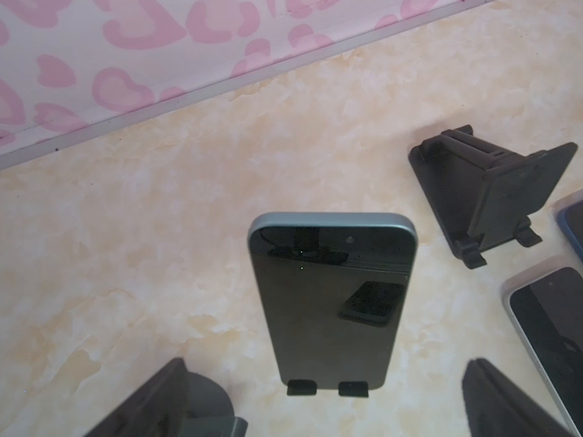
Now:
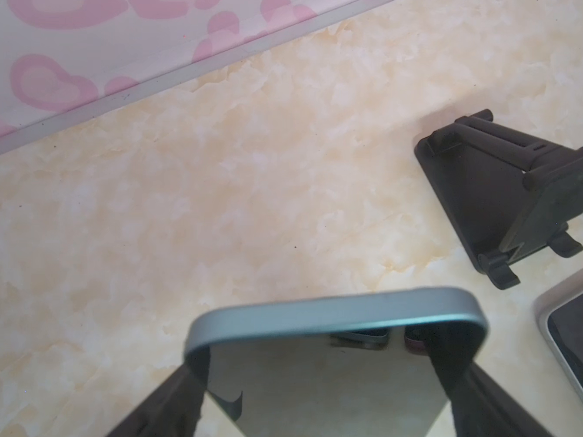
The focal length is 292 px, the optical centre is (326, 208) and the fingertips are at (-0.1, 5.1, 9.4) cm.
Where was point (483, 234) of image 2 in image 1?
[460, 225]
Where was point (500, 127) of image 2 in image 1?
[475, 138]
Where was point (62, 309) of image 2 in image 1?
[120, 265]
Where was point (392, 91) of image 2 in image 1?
[393, 107]
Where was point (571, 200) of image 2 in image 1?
[522, 195]
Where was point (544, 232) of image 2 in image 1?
[507, 223]
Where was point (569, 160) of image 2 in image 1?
[515, 162]
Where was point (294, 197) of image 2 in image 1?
[307, 188]
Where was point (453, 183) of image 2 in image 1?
[438, 184]
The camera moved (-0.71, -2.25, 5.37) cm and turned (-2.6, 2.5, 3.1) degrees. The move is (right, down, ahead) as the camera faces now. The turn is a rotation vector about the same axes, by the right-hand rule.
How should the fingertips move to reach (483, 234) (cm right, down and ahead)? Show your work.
Same point in image 1: (460, 225)
Lens distortion: small
Without the rotation = (460, 225) rotated by (2.6, -2.5, -3.1) degrees = (445, 205)
Shift in x = 445 - 483 = -38 px
Pixels from centre = 445 - 326 = 119 px
Depth = (focal length * move right - pixels from centre * move ahead) / shift = (292 * (-0.71) - 119 * 5.37) / (-38) = (-207.32 - 639.03) / (-38) = -846.35 / (-38) = 22.3 cm
Right of the camera ~ 12.1 cm
Down from the camera ~ 1.8 cm
From the fingertips = (right, down, depth) - fingertips = (12.1, 1.8, 22.3) - (-0.1, 5.1, 9.4) = (12.2, -3.3, 12.9) cm
Would the fingertips close on that exact spot? no
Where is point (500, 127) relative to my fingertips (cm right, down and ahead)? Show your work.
Same point in image 1: (475, 138)
Lens distortion: small
Without the rotation = (475, 138) rotated by (2.6, -2.5, -3.1) degrees = (457, 118)
Shift in x = 457 - 500 = -43 px
Pixels from centre = 457 - 326 = 131 px
Depth = (focal length * move right - pixels from centre * move ahead) / shift = (292 * (-0.71) - 131 * 5.37) / (-43) = (-207.32 - 703.47) / (-43) = -910.79 / (-43) = 21.2 cm
Right of the camera ~ 12.7 cm
Down from the camera ~ -5.6 cm
From the fingertips = (right, down, depth) - fingertips = (12.7, -5.6, 21.2) - (-0.1, 5.1, 9.4) = (12.8, -10.7, 11.8) cm
Would the fingertips close on that exact spot? no
